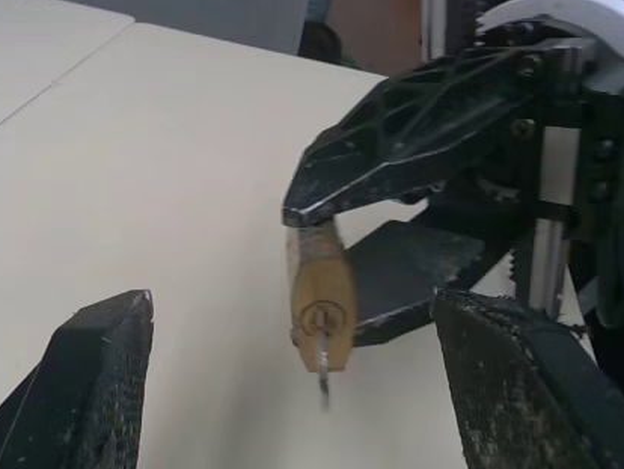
Judge whether the point at [266, 421] lies more than 100 millimetres away from the camera.
[A] Yes
[B] No
-> [A]
The point at [412, 312] or the point at [434, 59]: which one is farther away from the camera?
[A] the point at [434, 59]
[B] the point at [412, 312]
-> [A]
How far does the camera sit from the point at [608, 395]?
[A] 68 millimetres
[B] 37 millimetres
-> [A]
is the point at [544, 432] behind the point at [546, 85] depth-wise
[A] No
[B] Yes
-> [A]
Between the point at [266, 421] and the point at [608, 395], what's the distance?
[A] 275 millimetres
[B] 586 millimetres
[C] 402 millimetres
[D] 189 millimetres
-> [D]
Estimate the real-world distance between the point at [546, 85] and the point at [434, 59].
-> 26 millimetres
Please report the distance between the lens and the point at [98, 343].
[A] 73 millimetres
[B] 142 millimetres
-> [A]
